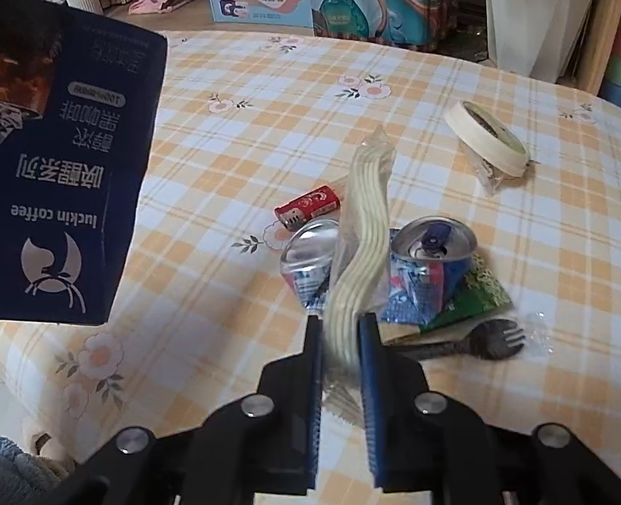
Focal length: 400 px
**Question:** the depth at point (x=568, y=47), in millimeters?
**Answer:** The camera is 422 millimeters from point (x=568, y=47).

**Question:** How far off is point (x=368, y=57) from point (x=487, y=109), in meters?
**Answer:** Roughly 0.181 meters in a straight line.

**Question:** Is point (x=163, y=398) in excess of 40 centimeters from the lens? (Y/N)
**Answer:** N.

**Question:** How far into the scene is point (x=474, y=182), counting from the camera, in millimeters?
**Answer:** The depth is 325 millimeters.

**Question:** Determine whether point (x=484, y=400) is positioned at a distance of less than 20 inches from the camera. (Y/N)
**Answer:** Y.

